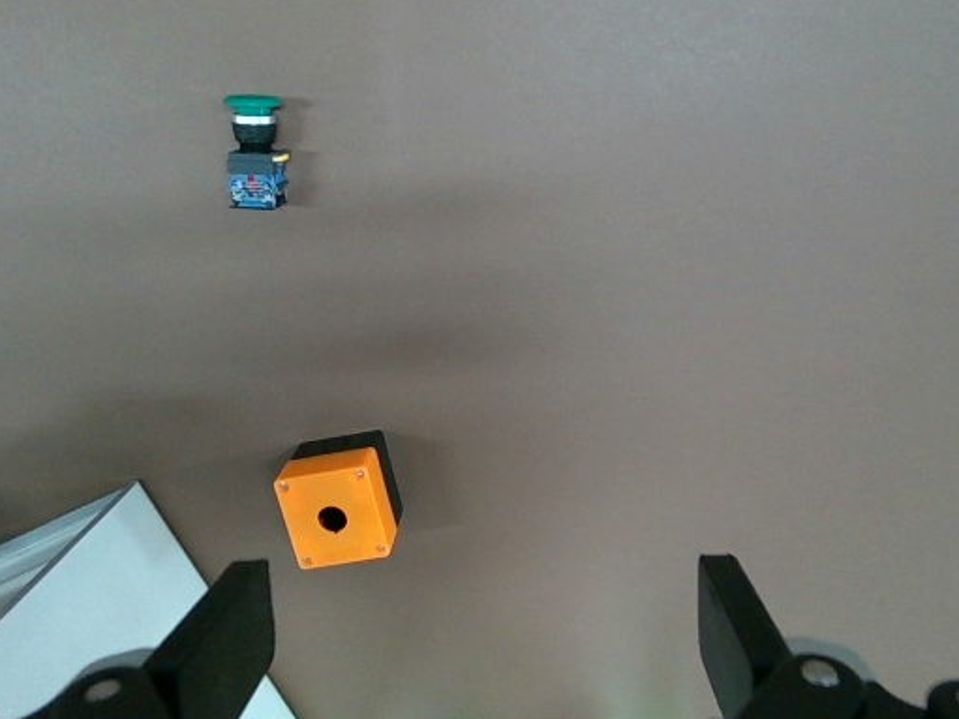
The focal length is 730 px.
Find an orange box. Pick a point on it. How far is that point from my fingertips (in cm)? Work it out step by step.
Where the fingertips would meet: at (485, 569), depth ~ 16.4 cm
Orange box: at (338, 498), depth ~ 53.8 cm
Ahead = object depth - fingertip depth = 53.8 - 16.4 = 37.4 cm
Right of the fingertips ~ -13.4 cm
Down from the fingertips ~ 8.4 cm
Distance = sqrt(ahead**2 + right**2 + down**2) = sqrt(37.4**2 + (-13.4)**2 + 8.4**2) = 40.6 cm
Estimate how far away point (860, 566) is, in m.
0.628
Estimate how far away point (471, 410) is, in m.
0.588
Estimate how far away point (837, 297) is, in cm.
56.4
